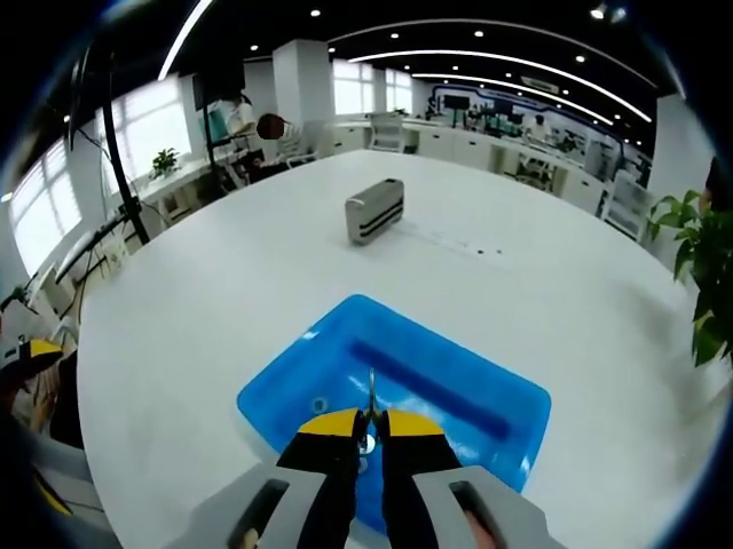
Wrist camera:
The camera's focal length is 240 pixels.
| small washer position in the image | <318, 403> |
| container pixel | <470, 395> |
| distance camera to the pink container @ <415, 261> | Not in frame |
